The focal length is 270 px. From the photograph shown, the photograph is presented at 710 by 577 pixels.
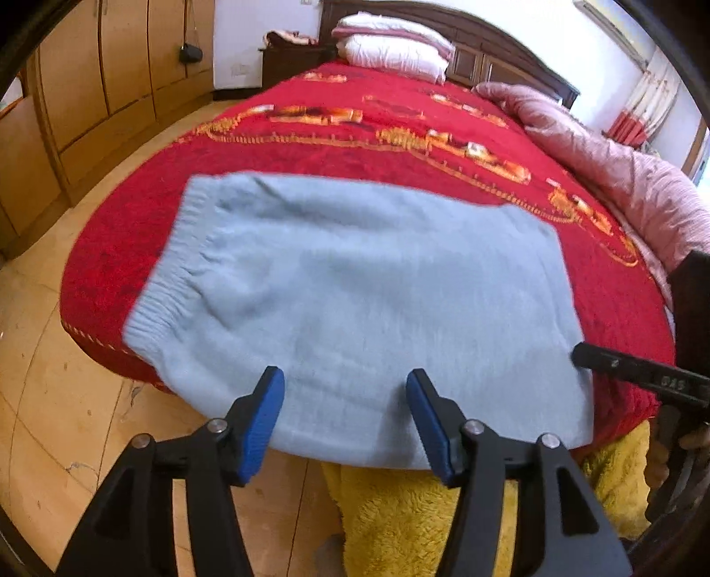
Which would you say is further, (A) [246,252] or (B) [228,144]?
(B) [228,144]

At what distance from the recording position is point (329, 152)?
0.876 feet

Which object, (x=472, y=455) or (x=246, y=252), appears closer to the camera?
(x=472, y=455)

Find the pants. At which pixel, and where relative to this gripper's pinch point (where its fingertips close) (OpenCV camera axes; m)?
(355, 302), offset (0.007, -0.035, 0.015)

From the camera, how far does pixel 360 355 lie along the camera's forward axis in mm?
131

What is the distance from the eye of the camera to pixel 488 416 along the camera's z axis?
121 mm

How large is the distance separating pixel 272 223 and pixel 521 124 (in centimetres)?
130.9

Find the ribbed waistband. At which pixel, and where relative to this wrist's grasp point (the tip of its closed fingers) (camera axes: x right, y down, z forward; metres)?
[177, 284], offset (-0.091, -0.045, -0.001)

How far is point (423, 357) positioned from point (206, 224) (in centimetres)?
15.0

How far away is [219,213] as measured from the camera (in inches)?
6.16

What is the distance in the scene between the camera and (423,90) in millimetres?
775

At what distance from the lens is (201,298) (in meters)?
0.131

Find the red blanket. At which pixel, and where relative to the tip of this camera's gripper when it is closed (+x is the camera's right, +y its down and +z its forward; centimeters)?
[399,147], offset (7.5, -24.2, 18.3)

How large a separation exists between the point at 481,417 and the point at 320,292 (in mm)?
110

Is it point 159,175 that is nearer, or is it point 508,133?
point 159,175

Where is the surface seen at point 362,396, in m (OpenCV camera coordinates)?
(0.009, 0.044, 0.121)

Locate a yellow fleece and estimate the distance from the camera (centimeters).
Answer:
[422,510], 13.1 centimeters

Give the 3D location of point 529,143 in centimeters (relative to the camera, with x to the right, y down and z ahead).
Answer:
(59.4, -51.1, 60.5)

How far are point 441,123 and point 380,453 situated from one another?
59.4 cm

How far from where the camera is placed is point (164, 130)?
1326 mm

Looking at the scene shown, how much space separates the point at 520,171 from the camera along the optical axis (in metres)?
0.368
